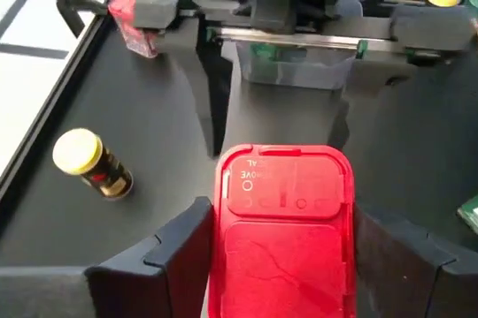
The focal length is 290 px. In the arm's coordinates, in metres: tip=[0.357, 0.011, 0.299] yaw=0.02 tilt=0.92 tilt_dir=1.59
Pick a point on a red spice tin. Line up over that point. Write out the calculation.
Red spice tin: at (287, 224)
Going straight down, the gripper lands at: (278, 214)
Error right in the image ≈ 0.002 m
Error up in the image ≈ -0.007 m
Image right, in the arm's axes = (cos(yaw), sin(yaw)) = (cos(0.02), sin(0.02)) = (1.000, 0.020)
Image up, in the arm's axes = (-sin(yaw), cos(yaw)) = (-0.020, 1.000)
Move = error right × image right + error up × image up = 0.002 × (1.000, 0.020) + (-0.007) × (-0.020, 1.000) = (0.002, -0.007) m
New position = tip + move = (0.357, 0.011) + (0.002, -0.007) = (0.359, 0.004) m
Length of the move = √(0.002² + (-0.007)²) = 0.007 m
Lined up already (within 0.02 m)? 0.007 < 0.02, so yes
